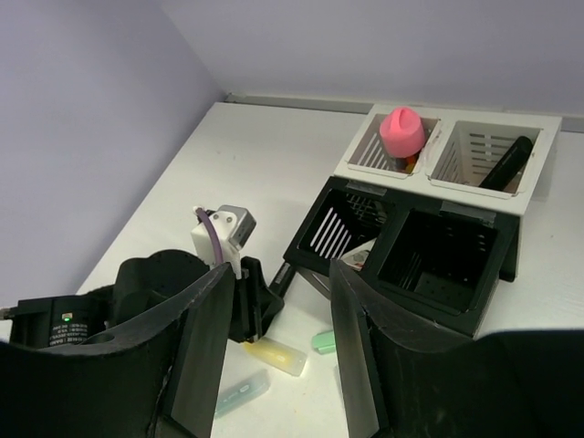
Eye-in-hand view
Which one is deeper in the image, the spot at (186, 346) or the spot at (308, 368)? the spot at (308, 368)
Taking the spot at (382, 115) as the closer one, how much farther is the spot at (220, 183)? 273 millimeters
Please give distance of the spot at (31, 338) from the spot at (349, 81). 573 millimeters
How far into the scene is the spot at (31, 338), counting from the camera? 277 millimeters
What's the distance to the spot at (349, 81) from the camera position? 629 millimeters
